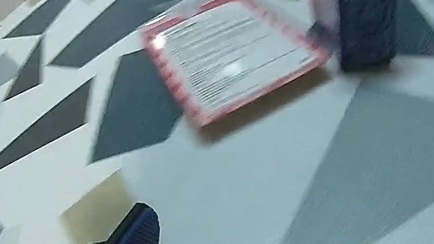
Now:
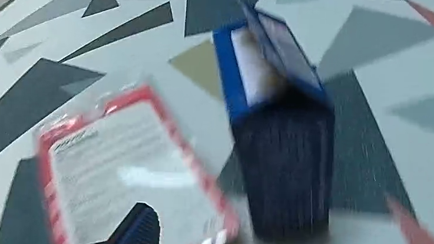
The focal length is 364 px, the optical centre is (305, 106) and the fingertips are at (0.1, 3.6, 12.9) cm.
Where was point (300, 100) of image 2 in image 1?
out of view
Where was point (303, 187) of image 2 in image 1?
[377, 19]
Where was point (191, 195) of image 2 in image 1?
[285, 47]
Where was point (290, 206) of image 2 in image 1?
[367, 37]
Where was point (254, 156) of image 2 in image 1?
out of view
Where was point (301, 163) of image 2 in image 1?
out of view
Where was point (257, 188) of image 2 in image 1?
[346, 15]
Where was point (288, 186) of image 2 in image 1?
[366, 15]
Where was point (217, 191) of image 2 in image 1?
[309, 39]
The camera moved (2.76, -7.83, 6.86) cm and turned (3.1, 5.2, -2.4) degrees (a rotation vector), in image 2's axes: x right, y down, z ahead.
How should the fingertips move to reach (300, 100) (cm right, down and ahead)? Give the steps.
Match in image 1: out of view, so can't triangulate
Estimated depth: about 13.1 cm
Right of the camera = (x - centre x) * depth / focal length = (300 - 305) * 13.1 / 364 = -0.2 cm
Down from the camera = (y - centre y) * depth / focal length = (100 - 106) * 13.1 / 364 = -0.2 cm
From the fingertips = (right, down, depth) - fingertips = (-0.2, -0.2, 13.1) - (0.1, 3.6, 12.9) = (-0.3, -3.8, 0.2) cm
Between the fingers? no
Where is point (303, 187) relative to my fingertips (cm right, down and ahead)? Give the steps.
Match in image 1: (377, 19)
Lens distortion: small
Without the rotation = (377, 19) rotated by (-3.1, -5.2, 2.4) degrees = (346, 43)
Parallax in y = 43 - 187 = -144 px
Pixels from centre = 43 - 106 = -63 px
Depth = (focal length * move down - pixels from centre * move ahead) / parallax = (364 * (-7.83) - (-63) * 6.86) / (-144) = (-2850.12 - (-432.18)) / (-144) = -2417.94 / (-144) = 16.8 cm
Right of the camera = (x - centre x) * depth / focal length = (303 - 305) * 16.8 / 364 = -0.1 cm
Down from the camera = (y - centre y) * depth / focal length = (187 - 106) * 16.8 / 364 = 3.7 cm
From the fingertips = (right, down, depth) - fingertips = (-0.1, 3.7, 16.8) - (0.1, 3.6, 12.9) = (-0.2, 0.1, 3.9) cm
Between the fingers? no
